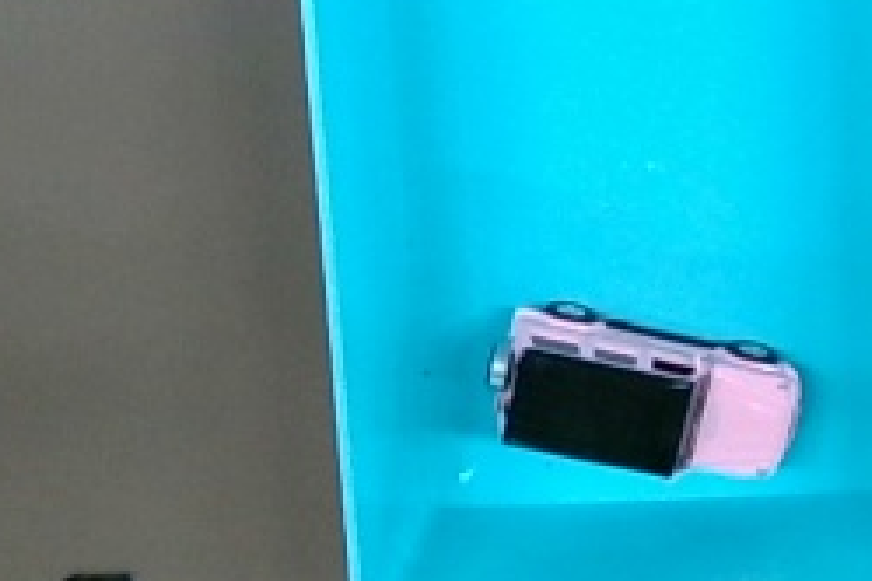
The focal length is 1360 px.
After the wrist spins the camera 180 degrees about its viewing axis, where does the pink jeep toy appear, right or left?
a: right
b: left

b

If the pink jeep toy had to be moved to sit on the centre marker, should it go right or left?
a: right
b: left

b

Which image half, left or right, should the arm drop a lid in so it shares a side with the part of the turquoise bin at (653, 26)?
a: right
b: left

a

